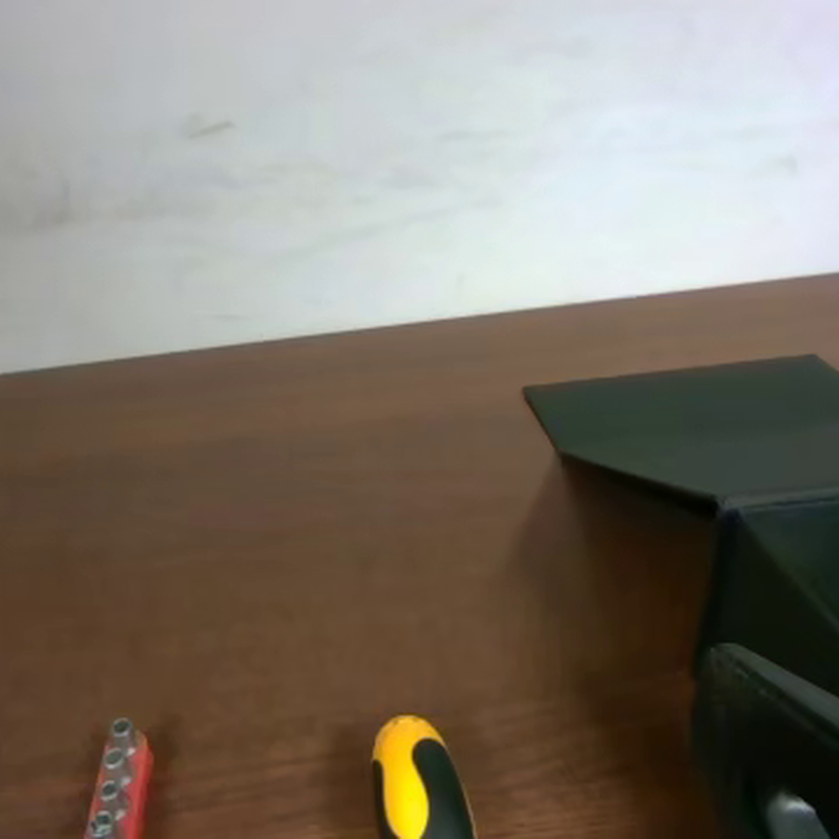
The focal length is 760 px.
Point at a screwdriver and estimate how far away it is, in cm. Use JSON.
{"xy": [418, 772], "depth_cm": 24.2}
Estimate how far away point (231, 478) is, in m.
0.461
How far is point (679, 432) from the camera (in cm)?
45.8
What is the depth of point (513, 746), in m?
0.282
